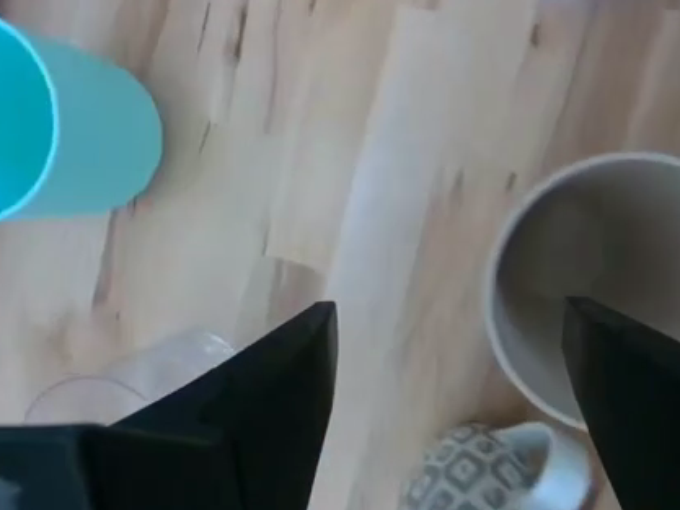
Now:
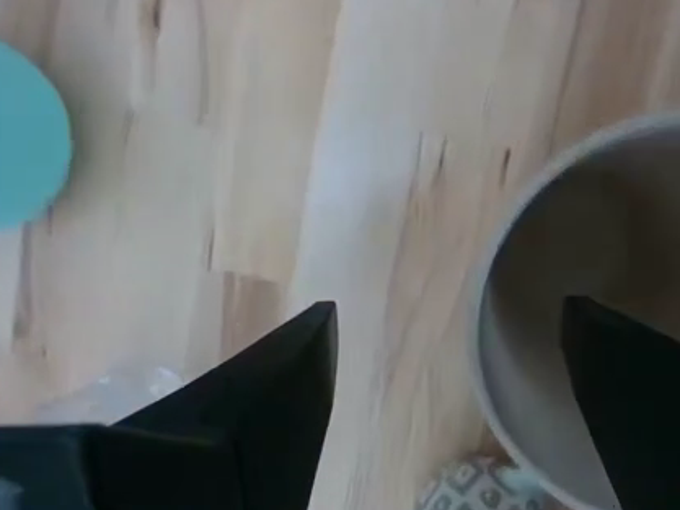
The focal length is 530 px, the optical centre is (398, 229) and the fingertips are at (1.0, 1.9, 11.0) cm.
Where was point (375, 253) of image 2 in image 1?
[400, 249]
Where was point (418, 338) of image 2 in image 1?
[431, 319]
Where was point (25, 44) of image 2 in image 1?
[130, 63]
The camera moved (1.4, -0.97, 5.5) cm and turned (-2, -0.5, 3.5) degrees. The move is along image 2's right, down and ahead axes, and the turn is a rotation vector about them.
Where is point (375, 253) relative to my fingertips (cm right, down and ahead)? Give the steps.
Match in image 1: (400, 249)
Lens distortion: small
Without the rotation = (400, 249) rotated by (2, 0.5, -3.5) degrees = (405, 230)
Shift in x = 405 - 375 = 30 px
Pixels from centre = 405 - 398 = 7 px
Depth = (focal length * move right - pixels from centre * move ahead) / shift = (530 * 1.4 - 7 * 5.5) / 30 = (742 - 38.5) / 30 = 703.5 / 30 = 23.4 cm
Right of the camera = (x - centre x) * depth / focal length = (375 - 398) * 23.4 / 530 = -1.0 cm
Down from the camera = (y - centre y) * depth / focal length = (253 - 229) * 23.4 / 530 = 1.1 cm
Offset = (right, down, depth) - fingertips = (-1.0, 1.1, 23.4) - (1.0, 1.9, 11.0) = (-2.0, -0.8, 12.4) cm
Between the fingers? no
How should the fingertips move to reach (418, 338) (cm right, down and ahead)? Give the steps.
Match in image 1: (431, 319)
Lens distortion: small
Without the rotation = (431, 319) rotated by (2, 0.5, -3.5) degrees = (440, 298)
Shift in y = 298 - 338 = -40 px
Pixels from centre = 298 - 229 = 69 px
Depth = (focal length * move down - pixels from centre * move ahead) / shift = (530 * (-0.97) - 69 * 5.5) / (-40) = (-514.1 - 379.5) / (-40) = -893.6 / (-40) = 22.3 cm
Right of the camera = (x - centre x) * depth / focal length = (418 - 398) * 22.3 / 530 = 0.8 cm
Down from the camera = (y - centre y) * depth / focal length = (338 - 229) * 22.3 / 530 = 4.6 cm
Offset = (right, down, depth) - fingertips = (0.8, 4.6, 22.3) - (1.0, 1.9, 11.0) = (-0.2, 2.7, 11.3) cm
Between the fingers? no
